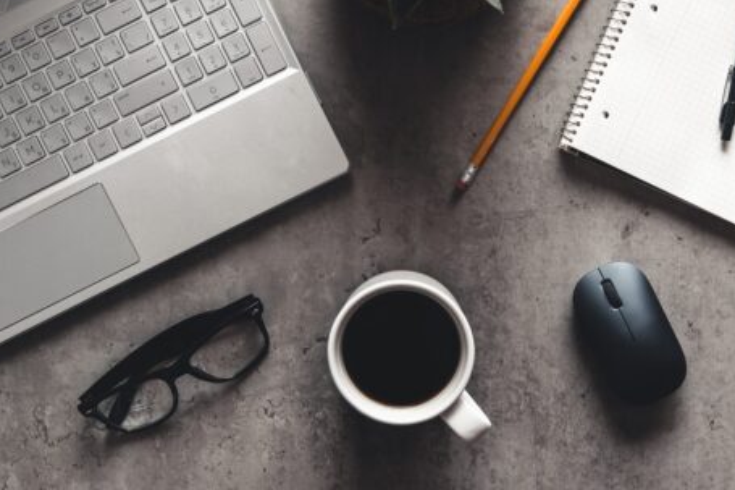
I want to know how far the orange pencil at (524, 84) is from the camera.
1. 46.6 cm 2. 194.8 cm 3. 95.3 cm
3. 95.3 cm
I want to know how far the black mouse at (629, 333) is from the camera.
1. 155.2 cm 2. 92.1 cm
2. 92.1 cm
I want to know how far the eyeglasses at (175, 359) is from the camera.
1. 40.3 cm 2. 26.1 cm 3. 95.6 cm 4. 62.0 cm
3. 95.6 cm
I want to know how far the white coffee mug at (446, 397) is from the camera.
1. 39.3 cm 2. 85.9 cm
2. 85.9 cm
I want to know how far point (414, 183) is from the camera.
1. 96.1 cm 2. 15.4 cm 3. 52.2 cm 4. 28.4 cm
1. 96.1 cm
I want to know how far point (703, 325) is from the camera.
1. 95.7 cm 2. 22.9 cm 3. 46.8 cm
1. 95.7 cm
